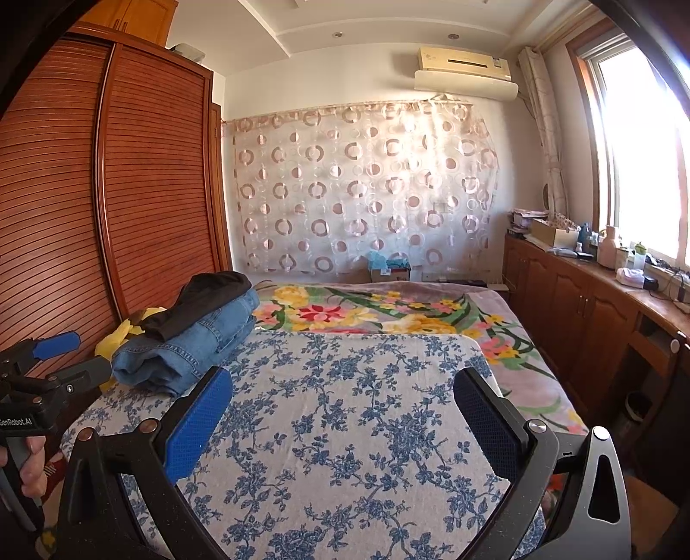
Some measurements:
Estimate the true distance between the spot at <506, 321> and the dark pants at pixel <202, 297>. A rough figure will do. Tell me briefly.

Approximately 121 cm.

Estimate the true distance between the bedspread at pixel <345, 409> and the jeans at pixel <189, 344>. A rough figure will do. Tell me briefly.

Approximately 26 cm.

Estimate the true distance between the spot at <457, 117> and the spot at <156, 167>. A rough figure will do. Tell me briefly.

Approximately 211 cm.

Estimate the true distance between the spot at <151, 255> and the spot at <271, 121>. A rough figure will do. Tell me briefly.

Approximately 168 cm.

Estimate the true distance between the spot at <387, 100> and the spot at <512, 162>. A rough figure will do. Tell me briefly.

Approximately 116 cm.

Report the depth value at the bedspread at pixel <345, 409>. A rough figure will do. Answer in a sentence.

It's roughly 36 cm from the lens.

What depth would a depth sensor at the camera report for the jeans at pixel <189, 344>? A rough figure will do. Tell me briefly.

37 cm.

